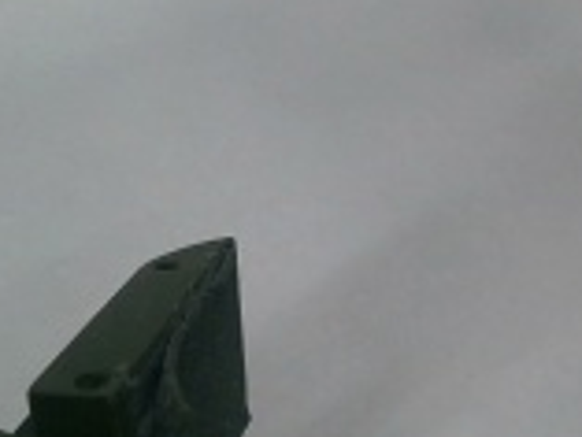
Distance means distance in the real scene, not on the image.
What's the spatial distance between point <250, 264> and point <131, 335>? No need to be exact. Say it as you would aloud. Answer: Ninety-one millimetres.
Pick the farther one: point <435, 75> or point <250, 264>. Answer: Point <435, 75>.
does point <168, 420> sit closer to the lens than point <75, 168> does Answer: Yes.
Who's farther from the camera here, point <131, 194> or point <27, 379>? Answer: Point <131, 194>.
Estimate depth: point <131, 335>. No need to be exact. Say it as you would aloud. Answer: Seventy-nine millimetres.
